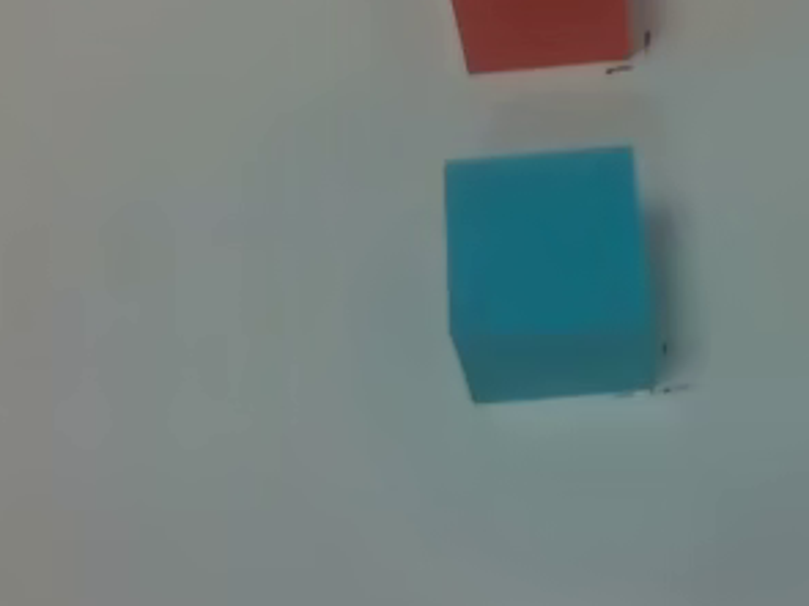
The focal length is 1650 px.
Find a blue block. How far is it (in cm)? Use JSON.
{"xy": [544, 228], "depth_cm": 33.9}
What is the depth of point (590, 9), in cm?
38.0
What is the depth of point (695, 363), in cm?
36.6
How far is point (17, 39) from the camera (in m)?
0.415
